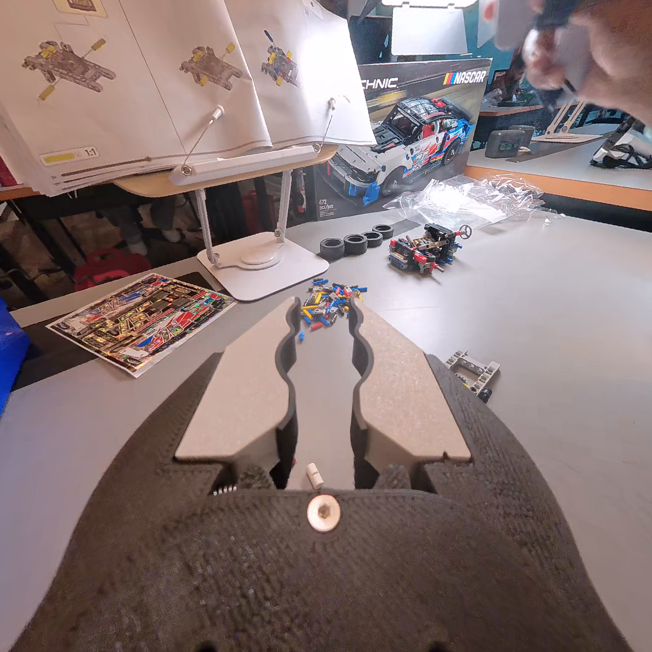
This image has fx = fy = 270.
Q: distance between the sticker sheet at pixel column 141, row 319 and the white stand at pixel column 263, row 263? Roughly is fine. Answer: 196 millimeters
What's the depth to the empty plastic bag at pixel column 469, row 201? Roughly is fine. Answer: 570 millimeters
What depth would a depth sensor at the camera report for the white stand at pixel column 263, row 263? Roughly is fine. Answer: 462 millimeters
